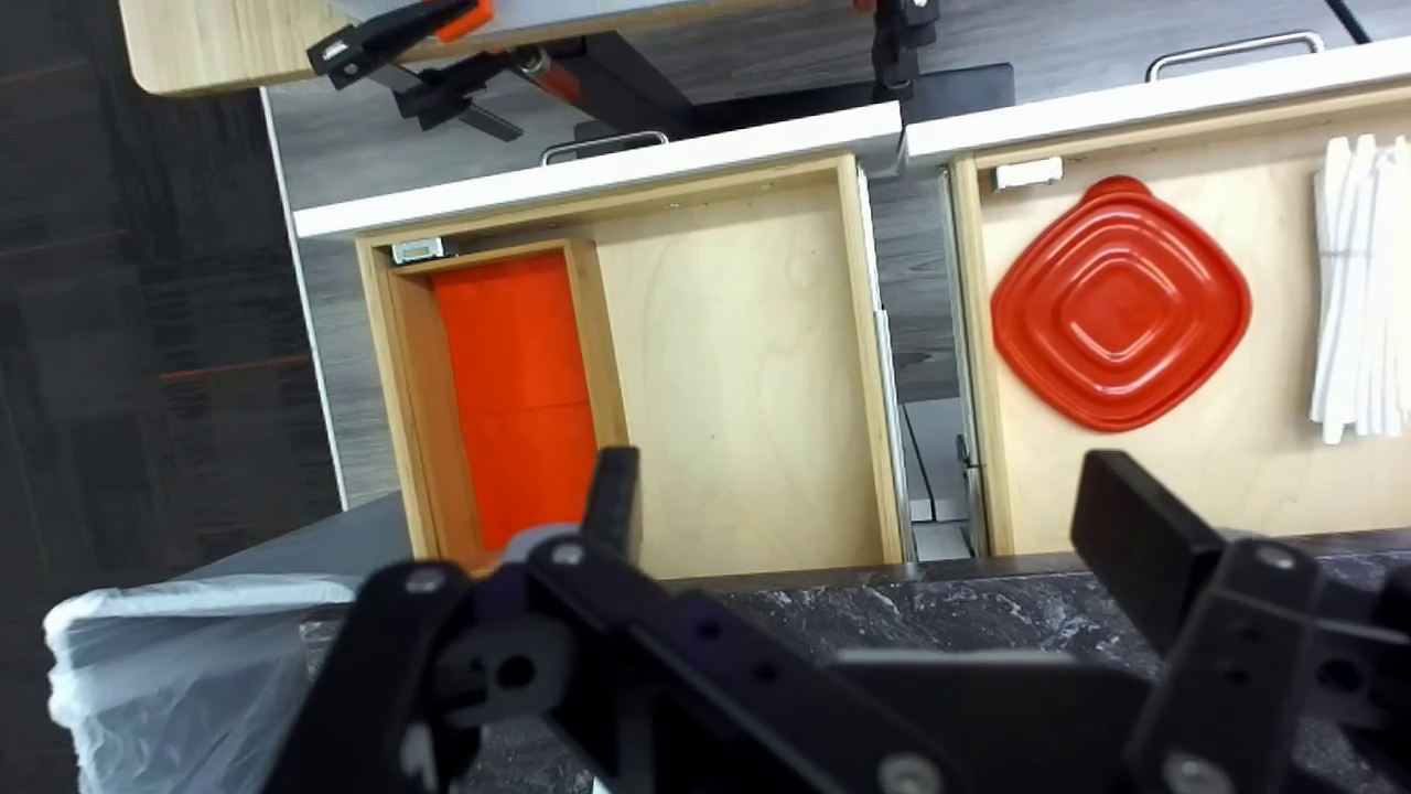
Give me the width of the red plastic lid, please. (in centimetres) Reply in plain English. Maybe 16.2 cm.
depth from camera for the red plastic lid
(in centimetres) Reply in plain English. Its depth is about 59.9 cm.
Is the bin farther from the camera than the wooden divider, or is it the other way around? Reply in plain English. That would be the bin.
